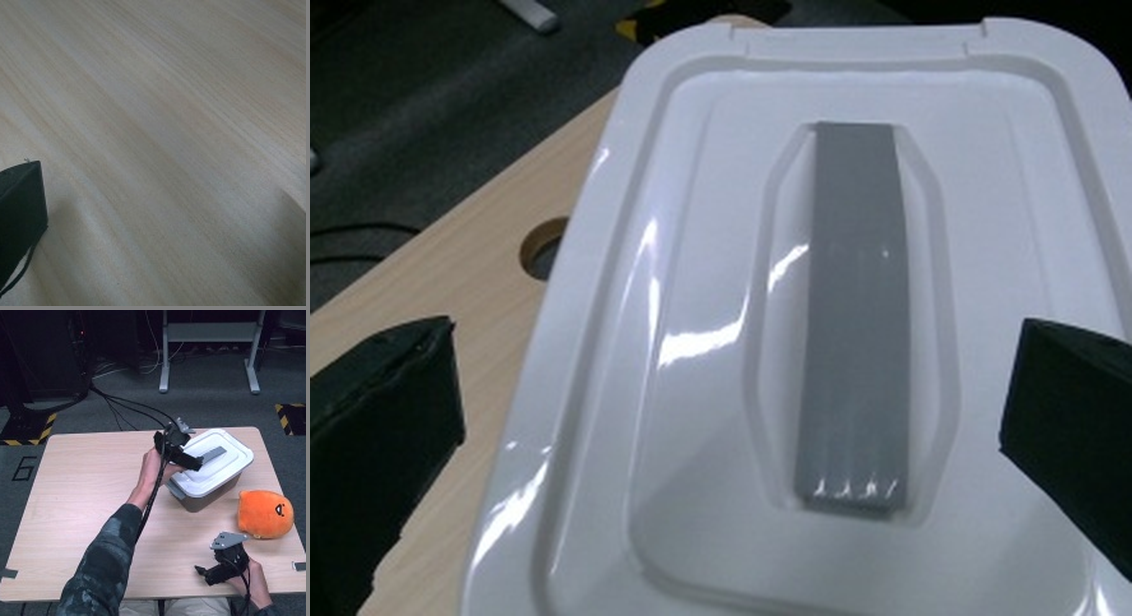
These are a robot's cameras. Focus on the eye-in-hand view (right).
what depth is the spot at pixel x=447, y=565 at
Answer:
It's roughly 24.7 centimeters from the lens.
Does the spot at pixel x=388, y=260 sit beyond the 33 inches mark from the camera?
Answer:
no
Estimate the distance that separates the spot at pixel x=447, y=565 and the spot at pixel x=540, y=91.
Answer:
approx 140.2 centimeters
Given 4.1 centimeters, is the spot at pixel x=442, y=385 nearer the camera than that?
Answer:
no
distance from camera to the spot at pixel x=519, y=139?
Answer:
About 132.0 centimeters from the camera.
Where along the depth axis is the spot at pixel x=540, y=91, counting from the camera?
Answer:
About 141.7 centimeters from the camera.
